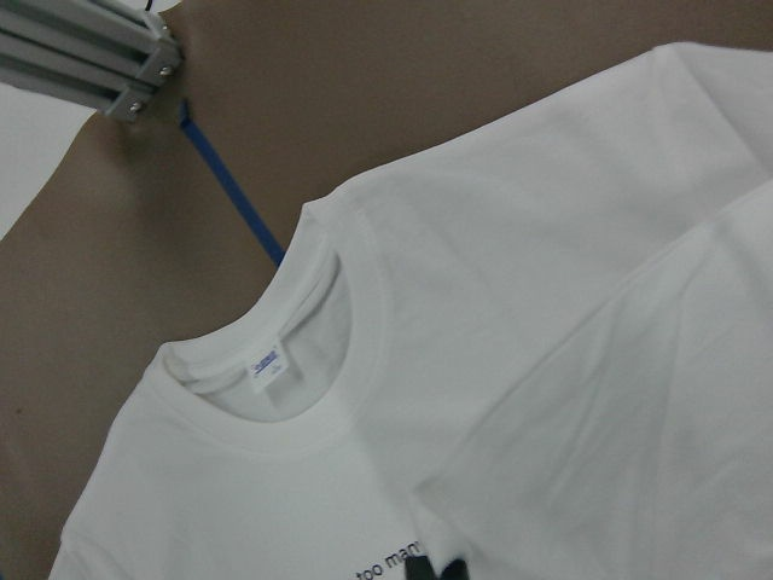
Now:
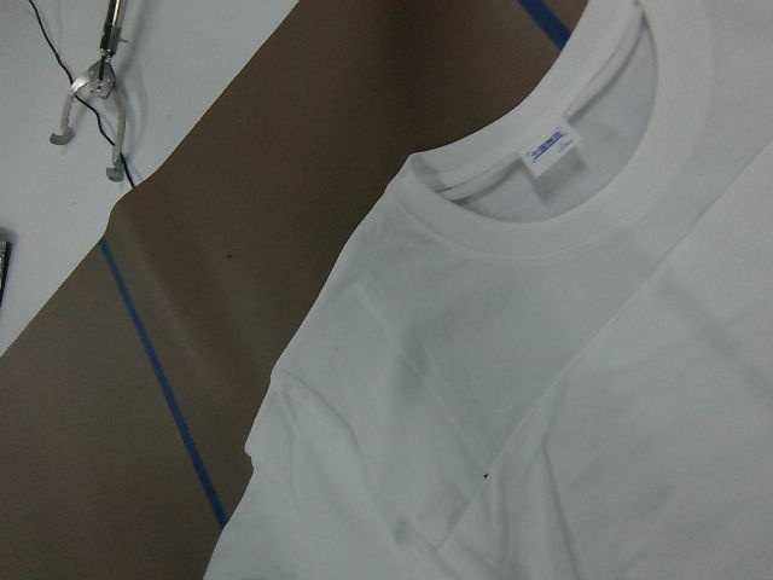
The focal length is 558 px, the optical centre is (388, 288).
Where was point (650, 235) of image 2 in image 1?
[353, 447]
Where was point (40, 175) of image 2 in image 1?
out of view
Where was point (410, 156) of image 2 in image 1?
[162, 345]
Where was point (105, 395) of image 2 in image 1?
out of view
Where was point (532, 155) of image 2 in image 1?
[255, 368]
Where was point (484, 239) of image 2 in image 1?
[228, 433]
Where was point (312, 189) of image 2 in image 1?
[82, 361]
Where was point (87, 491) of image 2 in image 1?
out of view
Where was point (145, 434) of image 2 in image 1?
out of view
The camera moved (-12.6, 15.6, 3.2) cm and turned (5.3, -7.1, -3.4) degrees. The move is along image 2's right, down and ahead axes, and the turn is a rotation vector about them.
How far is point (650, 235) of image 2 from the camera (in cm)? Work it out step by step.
In image 1: (353, 447)
Lens distortion: small
Corrected for the turn = (353, 447) rotated by (-5.3, 7.1, 3.4) degrees = (411, 504)
Parallax in y = 504 - 235 = 269 px
Pixels from centre = 504 - 288 = 216 px
Depth = (focal length * move down - pixels from centre * move ahead) / parallax = (558 * 15.6 - 216 * 3.2) / 269 = (8704.8 - 691.2) / 269 = 8013.6 / 269 = 29.8 cm
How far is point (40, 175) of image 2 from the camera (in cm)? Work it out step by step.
In image 1: out of view, so can't triangulate
Estimated depth ≈ 76.4 cm
